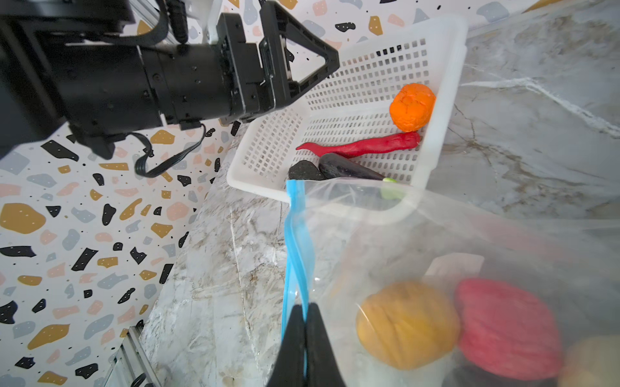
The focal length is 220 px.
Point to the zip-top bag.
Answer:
(436, 227)

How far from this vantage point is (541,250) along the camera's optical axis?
208 mm

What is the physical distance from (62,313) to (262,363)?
0.529 m

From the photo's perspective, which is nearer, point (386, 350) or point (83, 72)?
point (83, 72)

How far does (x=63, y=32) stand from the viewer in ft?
0.421

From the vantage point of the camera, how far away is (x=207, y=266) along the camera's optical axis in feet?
1.666

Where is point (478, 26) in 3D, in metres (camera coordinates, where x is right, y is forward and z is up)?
(0.302, 0.378, 0.269)

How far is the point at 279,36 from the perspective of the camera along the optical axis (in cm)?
15.6

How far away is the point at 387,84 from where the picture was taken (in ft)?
1.181

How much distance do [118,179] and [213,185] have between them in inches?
9.06

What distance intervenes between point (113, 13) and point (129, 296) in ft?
2.274

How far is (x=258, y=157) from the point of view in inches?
17.69

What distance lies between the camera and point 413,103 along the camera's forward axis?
29.8 centimetres

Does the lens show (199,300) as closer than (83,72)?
No

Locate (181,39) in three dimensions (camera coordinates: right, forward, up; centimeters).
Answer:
(-9.3, 16.4, 10.8)

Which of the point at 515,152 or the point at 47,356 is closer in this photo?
the point at 515,152

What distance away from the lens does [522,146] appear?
0.828 ft

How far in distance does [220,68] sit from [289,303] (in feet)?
0.595
